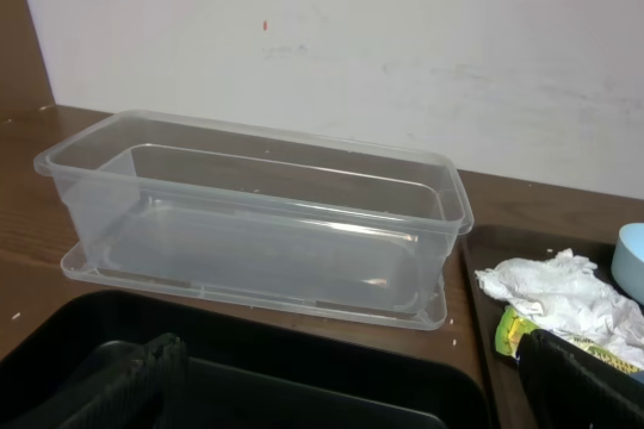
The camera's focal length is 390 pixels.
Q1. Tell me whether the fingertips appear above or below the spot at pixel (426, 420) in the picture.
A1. above

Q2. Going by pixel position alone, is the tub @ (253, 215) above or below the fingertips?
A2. above

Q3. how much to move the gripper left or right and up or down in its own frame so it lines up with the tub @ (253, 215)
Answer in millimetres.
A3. 72 left and 53 down

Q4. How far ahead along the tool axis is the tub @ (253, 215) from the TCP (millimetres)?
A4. 185

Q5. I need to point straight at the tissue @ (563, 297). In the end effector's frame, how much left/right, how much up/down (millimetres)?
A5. 196 right and 152 down

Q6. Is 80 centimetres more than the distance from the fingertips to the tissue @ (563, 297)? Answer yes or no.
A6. yes

